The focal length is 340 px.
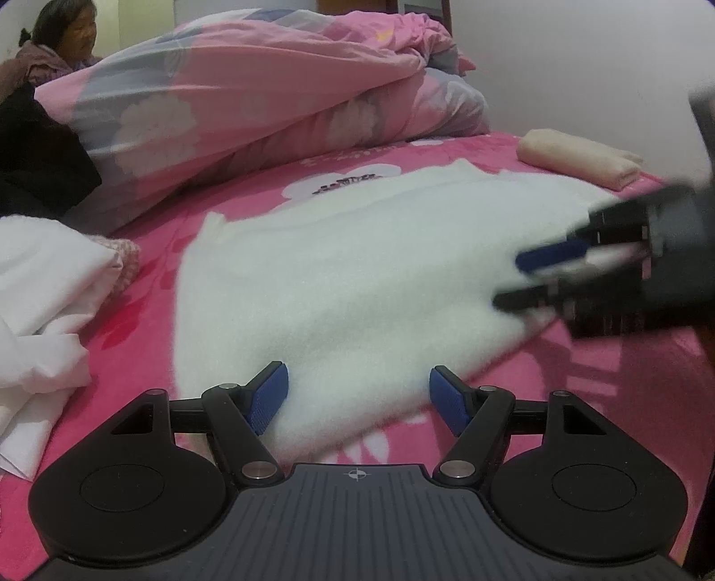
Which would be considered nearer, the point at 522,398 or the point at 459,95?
the point at 522,398

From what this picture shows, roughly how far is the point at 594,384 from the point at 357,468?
0.509 feet

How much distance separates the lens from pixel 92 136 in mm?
308

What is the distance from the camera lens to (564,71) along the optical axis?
3.572 feet

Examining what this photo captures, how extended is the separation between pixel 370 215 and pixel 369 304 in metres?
0.12

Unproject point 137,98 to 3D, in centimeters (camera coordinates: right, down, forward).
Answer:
(-29.1, -25.5, 32.0)

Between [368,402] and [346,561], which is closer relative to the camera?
[346,561]

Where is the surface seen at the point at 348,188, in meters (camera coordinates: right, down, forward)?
(-0.010, -0.117, 0.375)

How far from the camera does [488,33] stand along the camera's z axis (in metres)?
1.35

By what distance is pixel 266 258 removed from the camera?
0.801 feet

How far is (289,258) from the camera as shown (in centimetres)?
23.9

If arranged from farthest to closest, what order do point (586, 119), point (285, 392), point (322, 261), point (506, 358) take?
1. point (586, 119)
2. point (322, 261)
3. point (506, 358)
4. point (285, 392)

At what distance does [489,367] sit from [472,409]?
0.263ft

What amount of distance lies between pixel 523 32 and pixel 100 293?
1913 millimetres

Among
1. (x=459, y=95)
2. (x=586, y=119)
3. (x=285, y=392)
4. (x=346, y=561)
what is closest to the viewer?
(x=346, y=561)

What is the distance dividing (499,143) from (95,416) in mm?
887

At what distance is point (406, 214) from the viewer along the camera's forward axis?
0.907 ft

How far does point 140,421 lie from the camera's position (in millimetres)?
76

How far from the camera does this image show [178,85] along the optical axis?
0.34 m

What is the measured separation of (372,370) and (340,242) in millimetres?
116

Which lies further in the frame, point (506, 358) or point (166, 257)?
point (166, 257)

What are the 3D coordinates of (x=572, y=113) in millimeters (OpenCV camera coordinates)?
(991, -825, 1164)

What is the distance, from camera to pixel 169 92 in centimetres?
34.0
